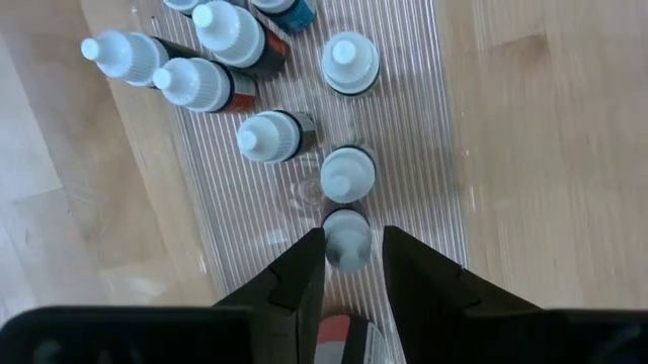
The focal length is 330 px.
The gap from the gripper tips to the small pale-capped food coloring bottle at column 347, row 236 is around 11 mm.
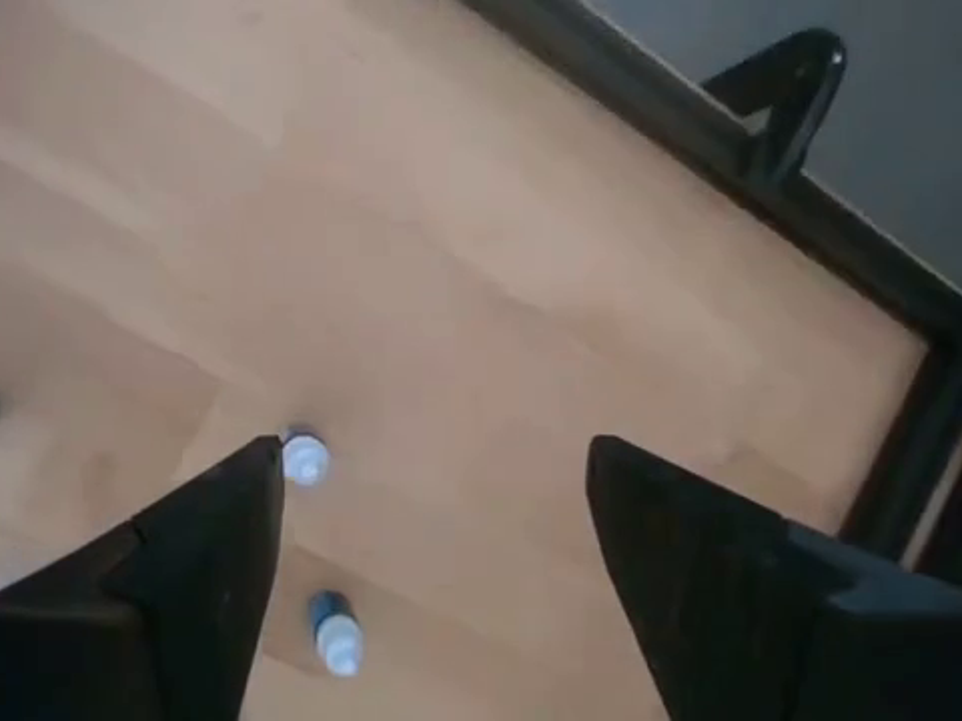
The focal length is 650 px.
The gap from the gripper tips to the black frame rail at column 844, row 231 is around 303 mm.
